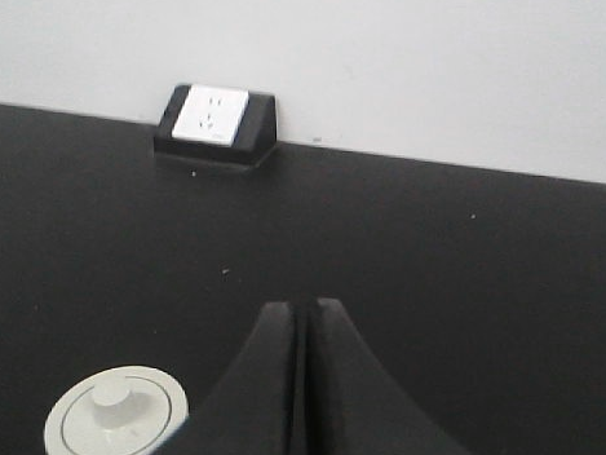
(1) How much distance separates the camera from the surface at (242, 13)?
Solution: About 81.8 cm.
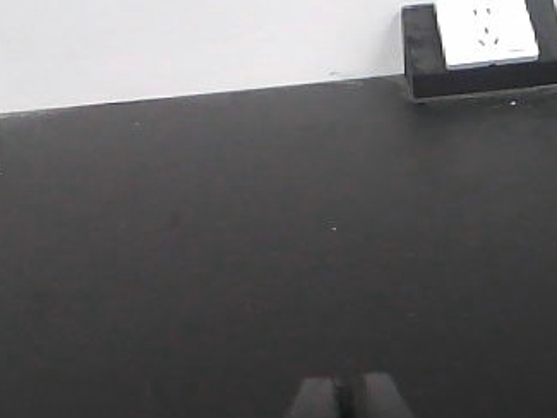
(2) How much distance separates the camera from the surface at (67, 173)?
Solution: About 69.0 cm.
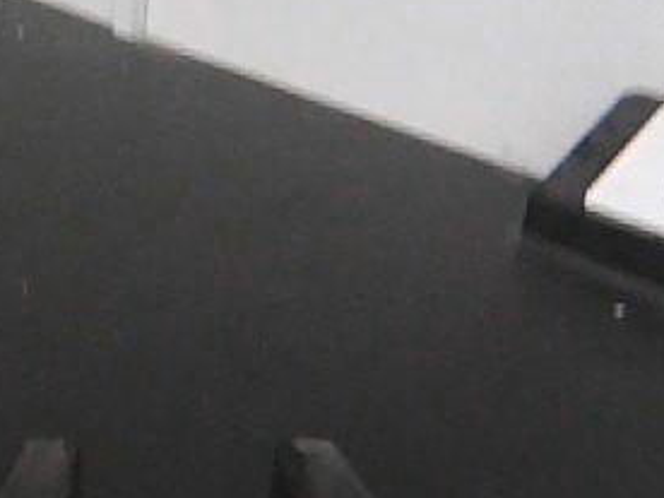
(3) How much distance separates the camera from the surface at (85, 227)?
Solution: About 60.5 cm.
